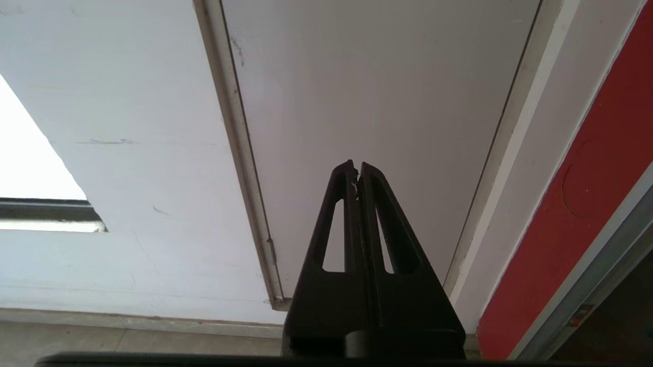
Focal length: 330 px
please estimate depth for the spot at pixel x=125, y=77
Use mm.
601
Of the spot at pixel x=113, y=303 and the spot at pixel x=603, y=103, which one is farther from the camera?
spot at pixel x=113, y=303
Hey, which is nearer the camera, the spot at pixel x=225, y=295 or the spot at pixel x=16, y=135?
spot at pixel x=16, y=135
